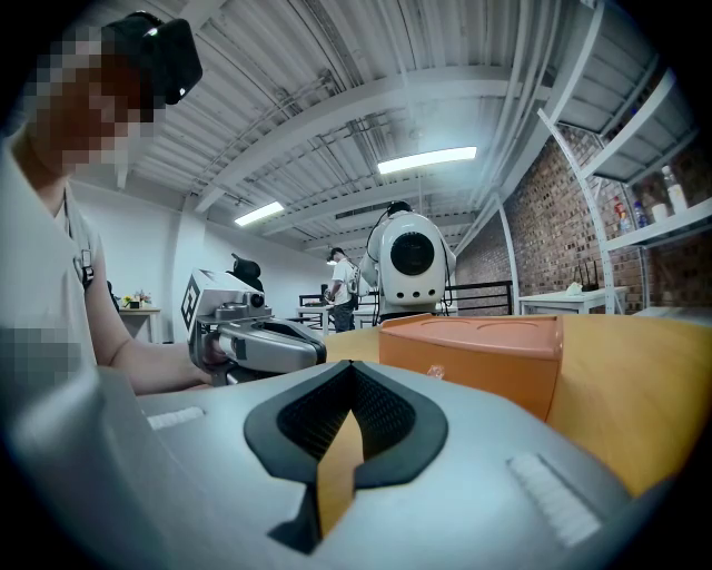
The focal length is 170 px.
Which of these is closer to the viewer: the spot at (394, 350) or the spot at (397, 238)? Tell me briefly. Answer: The spot at (394, 350) is the nearer one.
please estimate depth for the spot at (199, 295)
Tell me briefly. Answer: 141 mm.
How far off is the spot at (491, 355) from whoever took this picture? Tell me briefly. Answer: About 131 mm from the camera.
